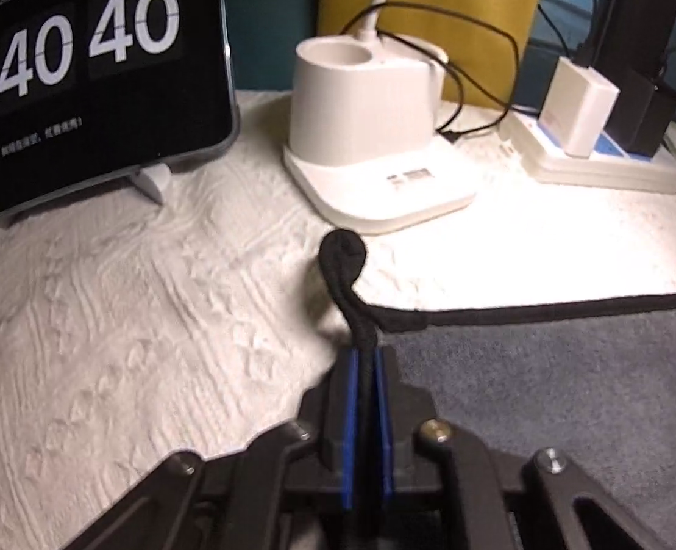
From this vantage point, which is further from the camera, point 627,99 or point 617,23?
point 617,23

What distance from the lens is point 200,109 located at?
7.51 inches

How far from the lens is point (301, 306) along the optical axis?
0.152 meters

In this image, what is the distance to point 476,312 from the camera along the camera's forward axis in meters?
0.137

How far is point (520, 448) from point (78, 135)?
258mm

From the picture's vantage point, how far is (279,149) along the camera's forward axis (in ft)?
0.729

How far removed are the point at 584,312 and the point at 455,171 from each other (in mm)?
109

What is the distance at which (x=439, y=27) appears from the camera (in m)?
0.198

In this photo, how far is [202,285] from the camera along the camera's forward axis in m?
0.155

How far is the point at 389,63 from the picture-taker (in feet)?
0.540

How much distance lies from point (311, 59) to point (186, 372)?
6.22 inches

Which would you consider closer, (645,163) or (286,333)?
(286,333)

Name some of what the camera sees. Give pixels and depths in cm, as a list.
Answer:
- grey towel (579, 395): 11.5 cm

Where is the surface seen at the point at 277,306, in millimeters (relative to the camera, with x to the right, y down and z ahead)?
(-25, 13, 151)

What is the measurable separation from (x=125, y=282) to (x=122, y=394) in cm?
5.4

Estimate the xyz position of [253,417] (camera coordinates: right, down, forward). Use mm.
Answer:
(-30, 49, 121)

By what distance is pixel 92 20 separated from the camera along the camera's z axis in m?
0.144

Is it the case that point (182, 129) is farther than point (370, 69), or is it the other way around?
point (182, 129)
